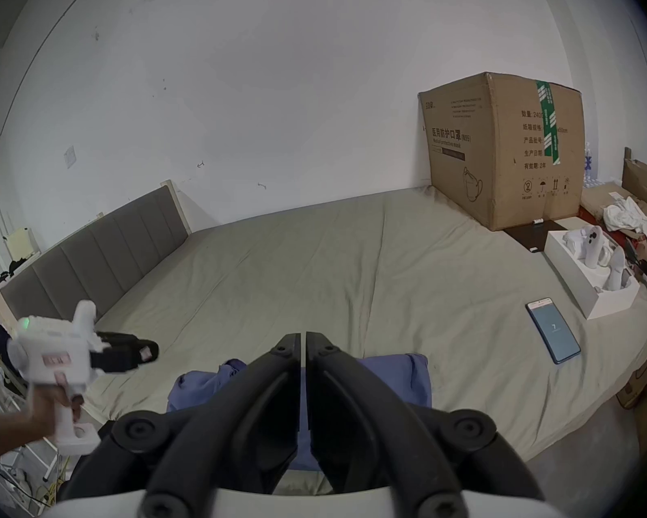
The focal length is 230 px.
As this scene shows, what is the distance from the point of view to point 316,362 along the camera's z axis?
8.7 cm

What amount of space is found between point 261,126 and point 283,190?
14.54 inches

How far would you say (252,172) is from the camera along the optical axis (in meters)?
1.148

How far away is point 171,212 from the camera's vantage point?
1.147m

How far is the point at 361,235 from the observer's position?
79.2 cm

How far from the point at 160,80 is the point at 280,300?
4.676 feet

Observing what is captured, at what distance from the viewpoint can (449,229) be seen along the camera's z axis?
2.275 ft

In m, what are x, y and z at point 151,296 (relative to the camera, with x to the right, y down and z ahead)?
(-0.644, 0.159, 0.705)

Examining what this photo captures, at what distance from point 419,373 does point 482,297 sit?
0.248 meters

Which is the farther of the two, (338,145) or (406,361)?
(338,145)

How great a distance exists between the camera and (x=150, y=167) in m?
1.117

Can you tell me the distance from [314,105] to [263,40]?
0.456 m

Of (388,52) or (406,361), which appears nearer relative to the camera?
(406,361)

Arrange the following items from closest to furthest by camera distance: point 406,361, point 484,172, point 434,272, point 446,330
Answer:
point 406,361
point 446,330
point 434,272
point 484,172

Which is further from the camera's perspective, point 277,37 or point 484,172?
point 277,37

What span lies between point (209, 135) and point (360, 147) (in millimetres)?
819

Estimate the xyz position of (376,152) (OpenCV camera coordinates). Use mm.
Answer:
(279, -535, 1070)

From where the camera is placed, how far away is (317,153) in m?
1.088

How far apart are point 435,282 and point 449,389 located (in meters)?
0.268

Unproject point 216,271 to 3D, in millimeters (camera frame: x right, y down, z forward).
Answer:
(-384, 50, 775)

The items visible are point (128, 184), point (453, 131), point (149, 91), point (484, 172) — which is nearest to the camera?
point (484, 172)

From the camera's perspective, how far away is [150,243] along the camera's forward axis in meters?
0.962

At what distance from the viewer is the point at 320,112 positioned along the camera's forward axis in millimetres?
975
